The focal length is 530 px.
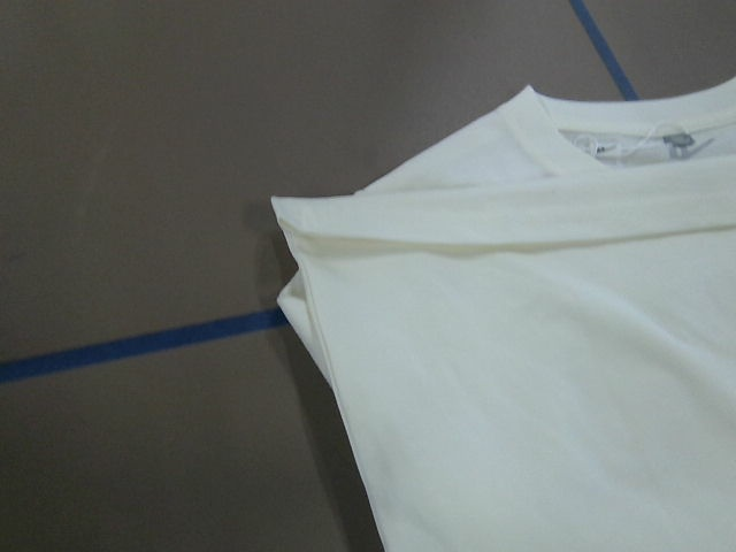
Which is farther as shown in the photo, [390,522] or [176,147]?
[176,147]

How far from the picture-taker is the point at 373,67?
33.4 centimetres

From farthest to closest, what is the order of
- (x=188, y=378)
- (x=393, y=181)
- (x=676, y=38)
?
(x=676, y=38) → (x=393, y=181) → (x=188, y=378)

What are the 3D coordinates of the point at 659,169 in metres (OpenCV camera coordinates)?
(0.169, -0.064, 0.310)

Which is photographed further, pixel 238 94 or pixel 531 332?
pixel 238 94

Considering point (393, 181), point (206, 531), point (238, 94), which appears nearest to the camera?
point (206, 531)

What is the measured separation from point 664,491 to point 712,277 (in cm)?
11.7

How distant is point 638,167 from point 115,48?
320 millimetres

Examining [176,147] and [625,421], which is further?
[176,147]

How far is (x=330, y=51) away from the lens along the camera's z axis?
1.104 ft

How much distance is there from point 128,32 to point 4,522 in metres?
0.278

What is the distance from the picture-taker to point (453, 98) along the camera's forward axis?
0.329 metres

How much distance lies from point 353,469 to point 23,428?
0.148m

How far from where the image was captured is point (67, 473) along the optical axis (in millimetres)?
231

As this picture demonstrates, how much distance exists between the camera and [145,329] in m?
0.258

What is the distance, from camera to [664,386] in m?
0.261

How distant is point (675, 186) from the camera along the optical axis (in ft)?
1.004

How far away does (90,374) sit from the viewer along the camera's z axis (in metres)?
0.248

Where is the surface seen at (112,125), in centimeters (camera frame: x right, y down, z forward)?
(-14.6, -8.7, 30.3)

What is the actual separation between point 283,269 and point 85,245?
0.102 metres

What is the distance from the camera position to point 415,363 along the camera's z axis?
10.01 inches

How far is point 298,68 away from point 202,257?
0.448 feet

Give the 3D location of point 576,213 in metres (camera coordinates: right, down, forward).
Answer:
(0.114, -0.036, 0.292)
